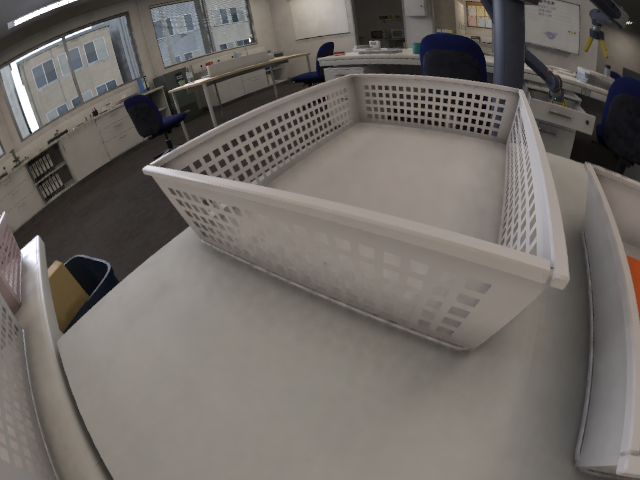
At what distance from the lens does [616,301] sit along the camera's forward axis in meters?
0.088

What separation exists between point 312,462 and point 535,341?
0.460 feet

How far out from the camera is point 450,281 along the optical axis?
170mm

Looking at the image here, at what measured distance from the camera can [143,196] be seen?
213.4cm

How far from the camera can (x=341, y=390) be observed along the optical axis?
132 mm

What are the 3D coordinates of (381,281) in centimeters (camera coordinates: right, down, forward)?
(2.9, 1.9, 13.0)

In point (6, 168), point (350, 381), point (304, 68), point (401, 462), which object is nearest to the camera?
point (401, 462)

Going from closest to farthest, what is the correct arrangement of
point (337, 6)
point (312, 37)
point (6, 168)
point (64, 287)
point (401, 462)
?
point (401, 462), point (64, 287), point (6, 168), point (337, 6), point (312, 37)

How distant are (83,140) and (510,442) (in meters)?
4.637

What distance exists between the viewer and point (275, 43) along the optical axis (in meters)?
5.683

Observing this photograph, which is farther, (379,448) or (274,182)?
(274,182)

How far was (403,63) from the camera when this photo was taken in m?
1.800

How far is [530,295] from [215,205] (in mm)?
256

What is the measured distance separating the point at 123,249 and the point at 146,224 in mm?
263

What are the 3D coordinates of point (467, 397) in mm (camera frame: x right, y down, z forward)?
(75, 80, 115)

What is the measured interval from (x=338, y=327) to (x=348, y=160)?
221 millimetres

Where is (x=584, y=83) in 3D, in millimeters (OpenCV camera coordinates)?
(1734, -1026, 1075)

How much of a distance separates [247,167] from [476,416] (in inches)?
11.19

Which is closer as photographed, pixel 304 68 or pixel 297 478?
pixel 297 478

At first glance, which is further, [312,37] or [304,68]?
[304,68]

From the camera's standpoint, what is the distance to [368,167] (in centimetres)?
30.7

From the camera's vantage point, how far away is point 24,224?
2.402 meters

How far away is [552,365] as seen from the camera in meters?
0.112
